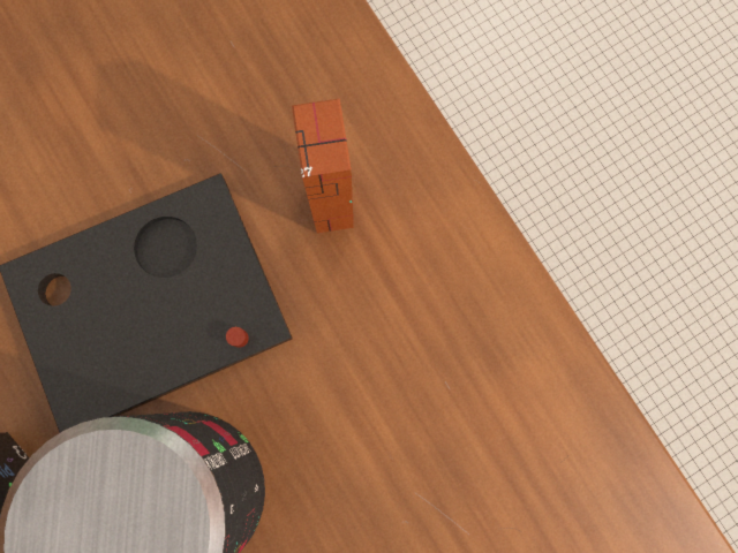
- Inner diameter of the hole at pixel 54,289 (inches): 0.6
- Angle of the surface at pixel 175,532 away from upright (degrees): 90
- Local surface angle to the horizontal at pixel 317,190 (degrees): 90
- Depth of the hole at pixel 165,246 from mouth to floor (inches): 0.2
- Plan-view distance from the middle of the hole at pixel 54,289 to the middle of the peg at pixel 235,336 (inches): 3.6
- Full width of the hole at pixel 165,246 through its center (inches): 1.2
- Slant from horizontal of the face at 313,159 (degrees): 0
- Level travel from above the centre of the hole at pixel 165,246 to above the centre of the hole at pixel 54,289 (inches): 2.2
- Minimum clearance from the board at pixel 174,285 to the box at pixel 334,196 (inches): 1.2
